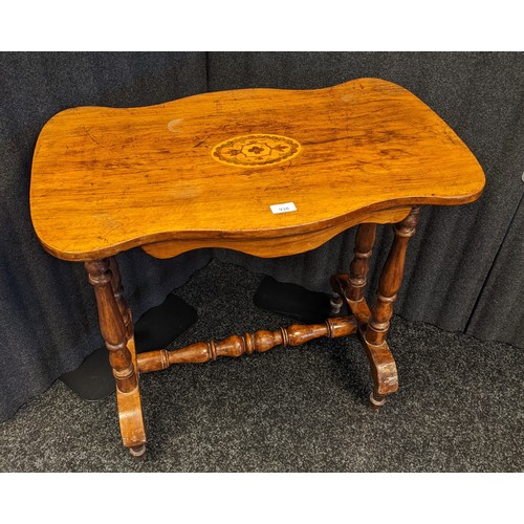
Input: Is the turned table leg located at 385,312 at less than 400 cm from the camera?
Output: Yes
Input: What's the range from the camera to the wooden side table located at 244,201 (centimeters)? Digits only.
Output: 147.6
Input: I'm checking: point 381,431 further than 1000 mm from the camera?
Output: Yes
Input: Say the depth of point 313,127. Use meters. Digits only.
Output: 1.691
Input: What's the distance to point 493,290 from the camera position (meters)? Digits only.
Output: 2.059
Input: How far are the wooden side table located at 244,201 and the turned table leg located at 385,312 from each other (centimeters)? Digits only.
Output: 52.4
